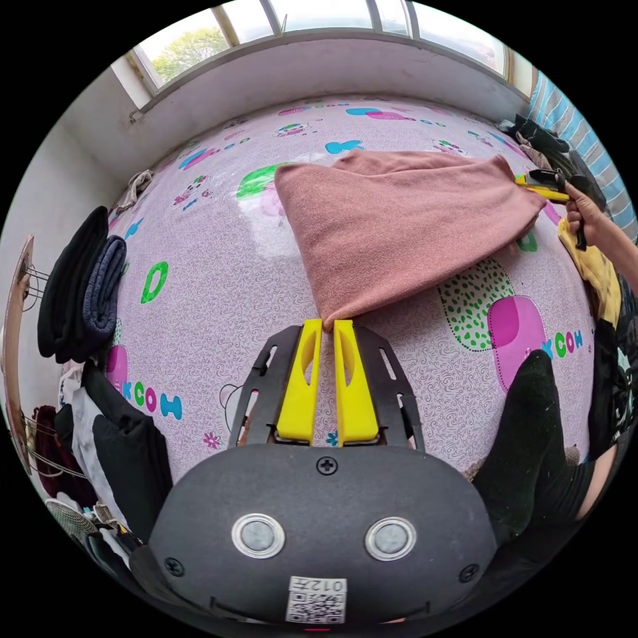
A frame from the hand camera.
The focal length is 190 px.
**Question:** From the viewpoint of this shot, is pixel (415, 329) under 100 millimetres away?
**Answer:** No

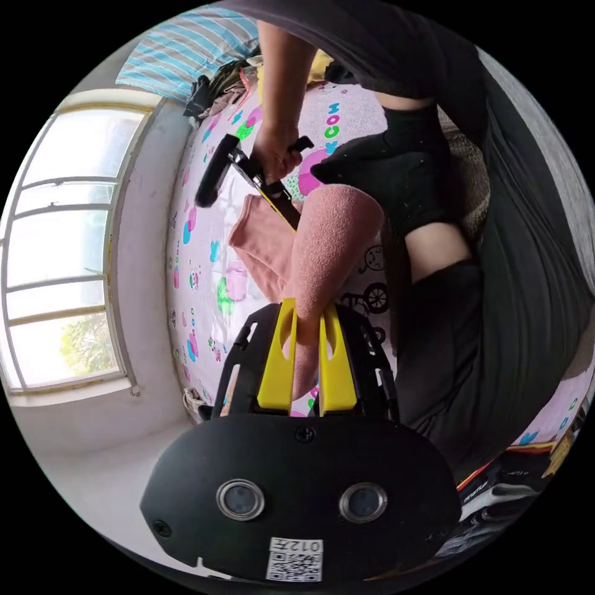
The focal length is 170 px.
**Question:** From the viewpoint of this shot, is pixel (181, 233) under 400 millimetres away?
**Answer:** No

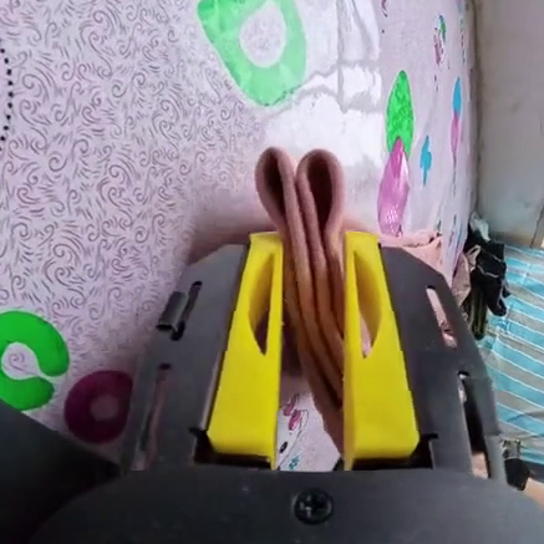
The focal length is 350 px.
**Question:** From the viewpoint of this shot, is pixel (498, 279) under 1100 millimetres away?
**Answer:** No

